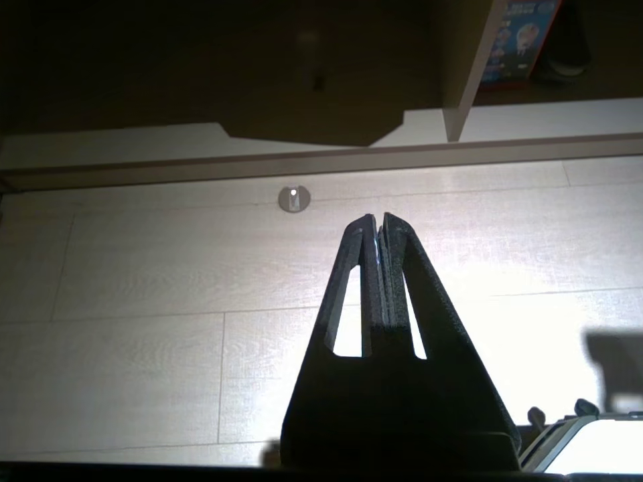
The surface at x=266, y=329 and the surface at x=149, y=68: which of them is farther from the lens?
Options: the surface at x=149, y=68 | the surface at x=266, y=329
the surface at x=149, y=68
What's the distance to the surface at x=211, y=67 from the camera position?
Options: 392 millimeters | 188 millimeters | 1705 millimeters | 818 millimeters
818 millimeters
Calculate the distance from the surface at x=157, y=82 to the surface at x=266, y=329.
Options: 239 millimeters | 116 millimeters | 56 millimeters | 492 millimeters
492 millimeters
